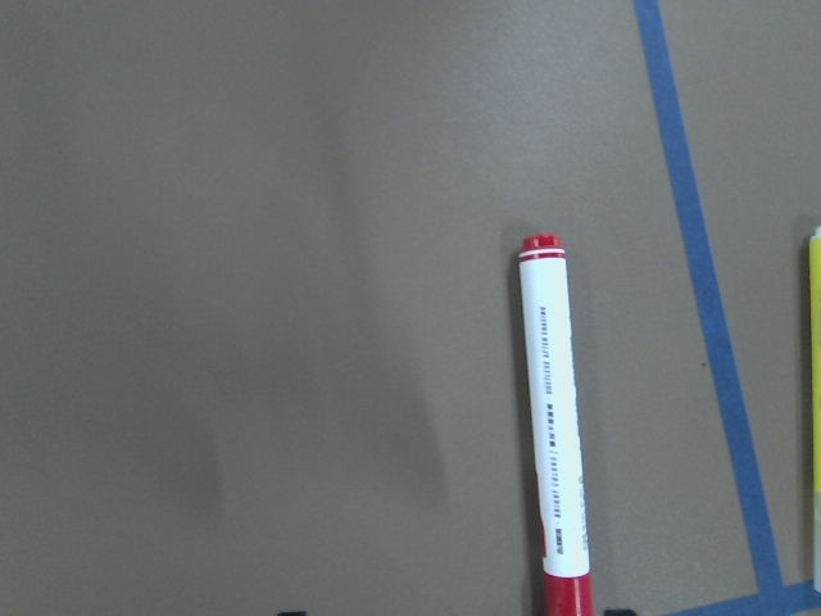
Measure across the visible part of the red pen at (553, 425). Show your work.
Real size ~ 1.4 cm
Edge pixels: (532, 427), (577, 423)
Size in pixels = sqrt((577 - 532)**2 + (427 - 423)**2) = 45 px
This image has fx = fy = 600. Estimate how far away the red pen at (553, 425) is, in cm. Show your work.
Depth = focal length * real size / size in pixels = 600 * 1.4 / 45 = 18.7 cm
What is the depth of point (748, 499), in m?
0.205
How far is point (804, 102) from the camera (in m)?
0.218
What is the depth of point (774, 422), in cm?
20.8
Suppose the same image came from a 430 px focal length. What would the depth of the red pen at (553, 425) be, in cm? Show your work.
Depth = focal length * real size / size in pixels = 430 * 1.4 / 45 = 13.4 cm
